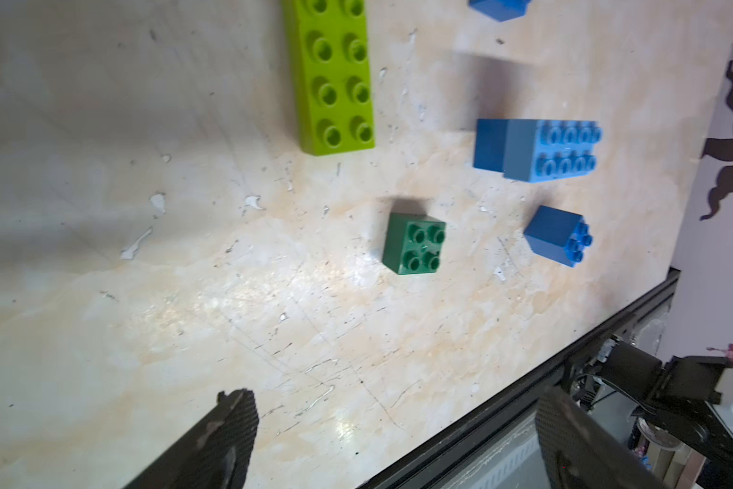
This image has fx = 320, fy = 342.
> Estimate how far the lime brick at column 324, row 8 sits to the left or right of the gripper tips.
About 27 mm to the left, I think.
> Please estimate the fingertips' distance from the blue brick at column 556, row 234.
Around 224 mm to the blue brick at column 556, row 234.
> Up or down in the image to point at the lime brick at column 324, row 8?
That's a move up.
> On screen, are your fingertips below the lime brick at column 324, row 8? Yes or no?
Yes.
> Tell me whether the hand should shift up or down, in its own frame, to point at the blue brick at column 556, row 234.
It's down.
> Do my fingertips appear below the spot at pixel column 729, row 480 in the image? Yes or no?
No.
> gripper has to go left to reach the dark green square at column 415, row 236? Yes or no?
No
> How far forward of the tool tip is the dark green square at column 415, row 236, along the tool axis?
103 mm or so.
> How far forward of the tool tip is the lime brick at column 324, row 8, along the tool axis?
The lime brick at column 324, row 8: 88 mm.
